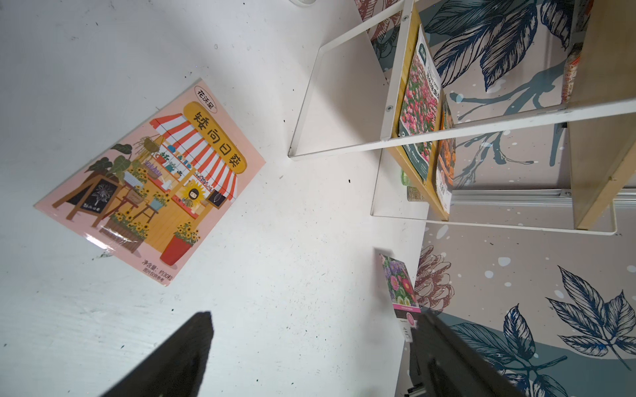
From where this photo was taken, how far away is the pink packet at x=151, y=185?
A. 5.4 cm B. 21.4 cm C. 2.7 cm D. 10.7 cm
B
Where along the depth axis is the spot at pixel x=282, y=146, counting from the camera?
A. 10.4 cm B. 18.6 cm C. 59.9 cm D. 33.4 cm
D
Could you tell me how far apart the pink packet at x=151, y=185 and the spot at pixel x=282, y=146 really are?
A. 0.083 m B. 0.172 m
B
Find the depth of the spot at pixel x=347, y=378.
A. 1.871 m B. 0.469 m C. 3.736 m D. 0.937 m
B
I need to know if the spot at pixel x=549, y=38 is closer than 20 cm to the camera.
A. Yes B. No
B
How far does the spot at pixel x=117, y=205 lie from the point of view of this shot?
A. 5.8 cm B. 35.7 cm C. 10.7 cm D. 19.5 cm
D
